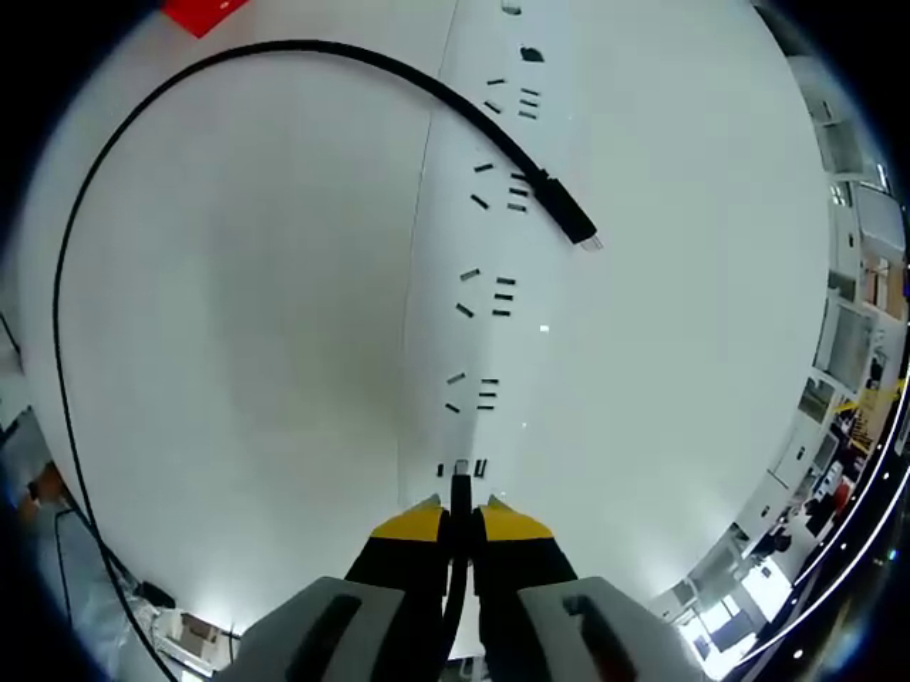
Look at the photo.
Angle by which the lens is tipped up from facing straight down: 20 deg
